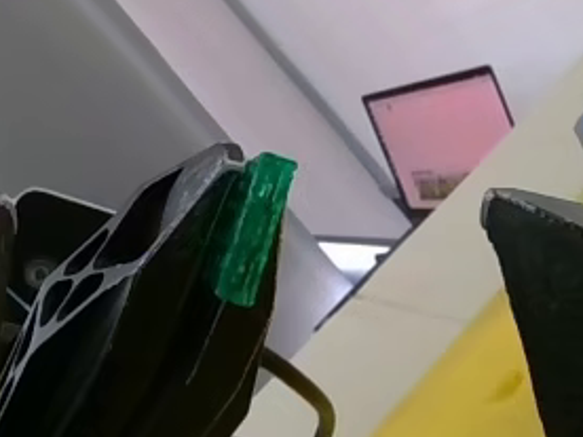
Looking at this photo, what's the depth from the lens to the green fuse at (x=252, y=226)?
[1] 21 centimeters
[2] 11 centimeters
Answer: 2
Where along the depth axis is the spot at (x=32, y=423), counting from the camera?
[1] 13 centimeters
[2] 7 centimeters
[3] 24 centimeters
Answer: 1
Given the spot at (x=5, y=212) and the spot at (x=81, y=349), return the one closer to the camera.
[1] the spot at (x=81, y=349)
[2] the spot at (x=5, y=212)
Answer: 2
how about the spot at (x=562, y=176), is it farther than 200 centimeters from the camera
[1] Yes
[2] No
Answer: 2
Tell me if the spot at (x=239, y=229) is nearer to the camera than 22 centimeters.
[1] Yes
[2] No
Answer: 1
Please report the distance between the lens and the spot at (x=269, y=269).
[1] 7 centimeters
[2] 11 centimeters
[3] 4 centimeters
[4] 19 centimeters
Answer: 2
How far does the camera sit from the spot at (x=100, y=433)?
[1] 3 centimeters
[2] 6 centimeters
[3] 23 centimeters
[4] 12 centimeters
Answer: 4
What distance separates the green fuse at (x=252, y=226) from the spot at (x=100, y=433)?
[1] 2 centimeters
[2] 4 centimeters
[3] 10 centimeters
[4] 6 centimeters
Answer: 2
